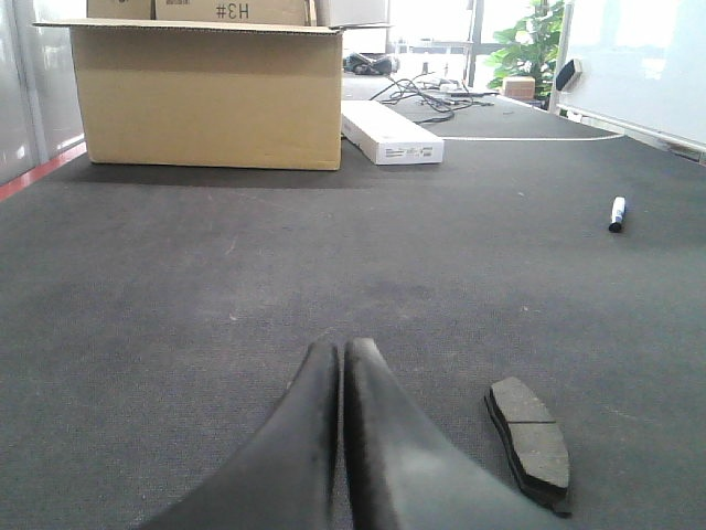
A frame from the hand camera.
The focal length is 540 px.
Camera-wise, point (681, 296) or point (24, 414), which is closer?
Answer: point (24, 414)
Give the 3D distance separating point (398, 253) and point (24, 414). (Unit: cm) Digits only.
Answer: 41.5
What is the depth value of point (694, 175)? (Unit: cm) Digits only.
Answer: 105.8
